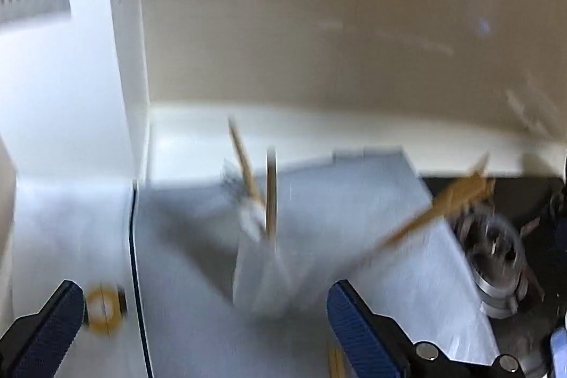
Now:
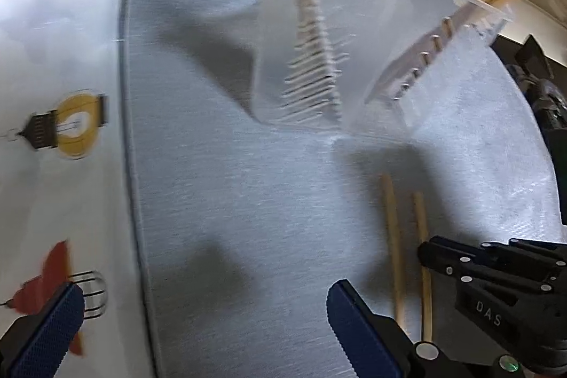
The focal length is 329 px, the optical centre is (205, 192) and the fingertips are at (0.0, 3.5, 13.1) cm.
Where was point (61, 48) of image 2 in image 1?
[84, 241]
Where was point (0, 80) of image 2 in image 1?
[37, 265]
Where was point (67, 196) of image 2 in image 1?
[101, 364]
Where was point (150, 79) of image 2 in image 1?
[156, 273]
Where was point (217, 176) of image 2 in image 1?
[210, 353]
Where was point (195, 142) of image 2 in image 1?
[192, 328]
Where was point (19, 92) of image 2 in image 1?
[53, 276]
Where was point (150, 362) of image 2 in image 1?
out of view
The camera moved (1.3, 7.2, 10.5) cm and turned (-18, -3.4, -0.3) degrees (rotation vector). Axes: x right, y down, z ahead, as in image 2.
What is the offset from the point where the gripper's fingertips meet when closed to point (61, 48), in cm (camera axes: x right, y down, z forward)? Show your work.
Match in image 1: (84, 241)
Lens distortion: too large to triangulate
Estimated depth ≈ 25.3 cm
Right of the camera ≈ -12.9 cm
Down from the camera ≈ -12.9 cm
From the fingertips = (right, down, depth) - fingertips = (-12.9, -12.9, 25.3) - (0.0, 3.5, 13.1) = (-12.9, -16.4, 12.2) cm
Between the fingers? no
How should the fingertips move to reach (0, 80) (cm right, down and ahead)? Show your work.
Match in image 1: (37, 265)
Lens distortion: too large to triangulate
Estimated depth ≈ 22.7 cm
Right of the camera ≈ -17.4 cm
Down from the camera ≈ -9.5 cm
From the fingertips = (right, down, depth) - fingertips = (-17.4, -9.5, 22.7) - (0.0, 3.5, 13.1) = (-17.4, -13.0, 9.6) cm
Between the fingers? no
